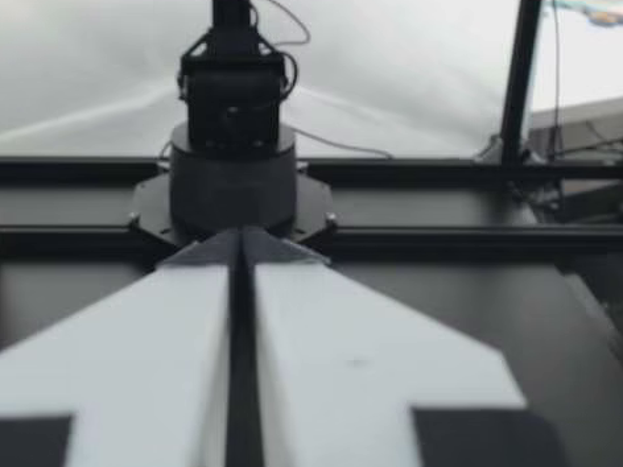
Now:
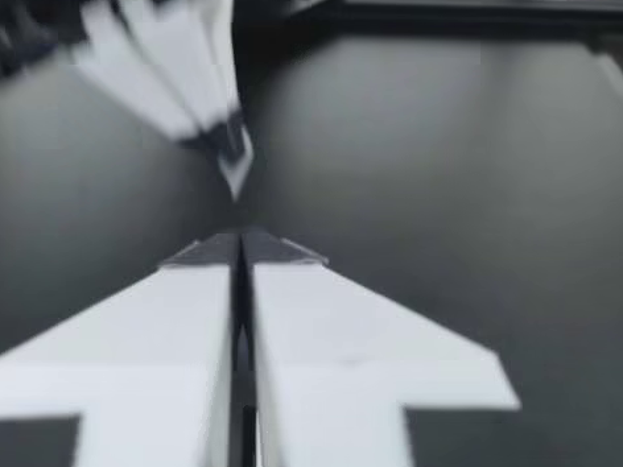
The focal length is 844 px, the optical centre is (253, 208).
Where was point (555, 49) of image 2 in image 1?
[529, 272]
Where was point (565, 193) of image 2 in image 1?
[544, 411]
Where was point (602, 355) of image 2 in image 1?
out of view
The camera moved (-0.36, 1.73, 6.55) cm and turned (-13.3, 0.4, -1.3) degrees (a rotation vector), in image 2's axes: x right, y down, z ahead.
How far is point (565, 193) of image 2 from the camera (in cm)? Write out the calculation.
In image 1: (544, 411)
Lens distortion: small
Corrected for the turn = (544, 411) rotated by (13.3, -0.4, 1.3) degrees = (527, 217)
Parallax in x = 527 - 565 = -38 px
Pixels from centre = 527 - 253 = 274 px
Depth = (focal length * move right - pixels from centre * move ahead) / parallax = (844 * (-0.36) - 274 * 6.55) / (-38) = (-303.84 - 1794.7) / (-38) = -2098.54 / (-38) = 55.2 cm
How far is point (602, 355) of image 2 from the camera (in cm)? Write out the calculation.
In image 1: out of view, so can't triangulate
Depth by eye ~ 43.5 cm
